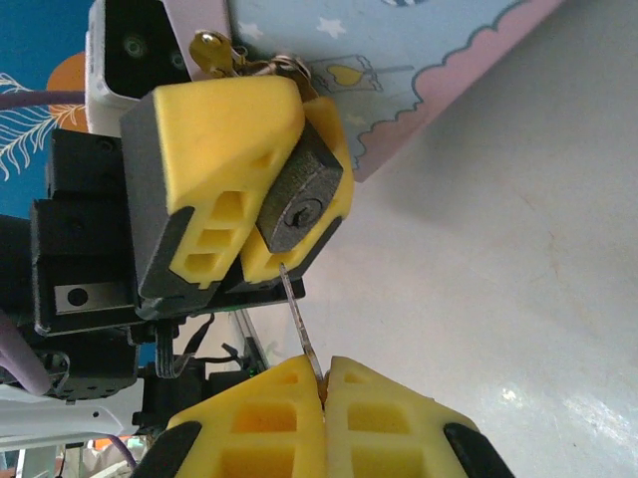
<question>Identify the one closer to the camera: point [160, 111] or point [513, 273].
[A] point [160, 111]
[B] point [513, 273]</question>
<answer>[A]</answer>
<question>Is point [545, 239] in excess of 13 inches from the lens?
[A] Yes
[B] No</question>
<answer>[B]</answer>
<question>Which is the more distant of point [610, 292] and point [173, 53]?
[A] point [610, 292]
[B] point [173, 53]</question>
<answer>[B]</answer>
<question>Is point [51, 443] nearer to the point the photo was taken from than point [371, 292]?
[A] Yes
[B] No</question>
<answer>[B]</answer>
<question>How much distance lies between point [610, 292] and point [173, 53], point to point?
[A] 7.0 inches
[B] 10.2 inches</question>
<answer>[A]</answer>
